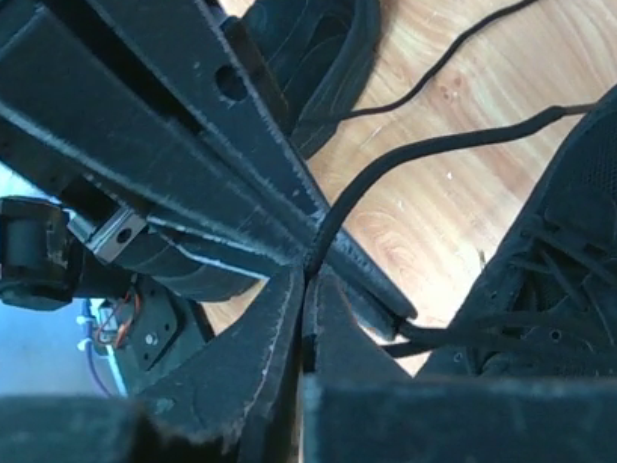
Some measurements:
### From this vantage point, how far off is point [468, 255]?
Roughly 37.6 cm

### Need to know if point [131, 362] is further from the camera than point [74, 101]. Answer yes or no.
Yes

### Tell me how far into the scene point [512, 2] sits, measured from the camera.
Roughly 37.1 cm

